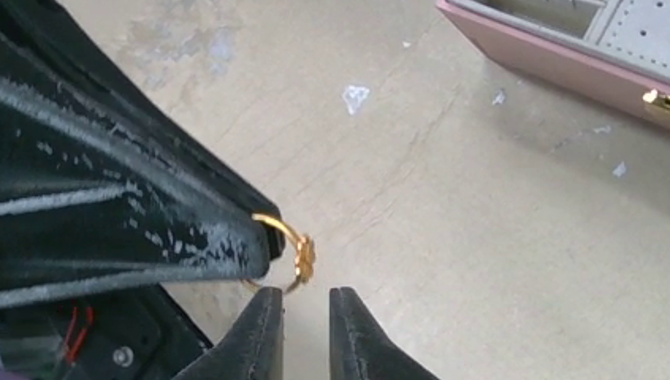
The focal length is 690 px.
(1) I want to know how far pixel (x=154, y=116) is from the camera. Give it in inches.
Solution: 6.3
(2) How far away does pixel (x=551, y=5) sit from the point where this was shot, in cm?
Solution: 28.9
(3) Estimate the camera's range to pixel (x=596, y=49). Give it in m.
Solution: 0.265
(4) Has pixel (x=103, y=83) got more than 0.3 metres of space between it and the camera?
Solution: No
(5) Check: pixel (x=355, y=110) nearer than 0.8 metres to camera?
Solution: Yes
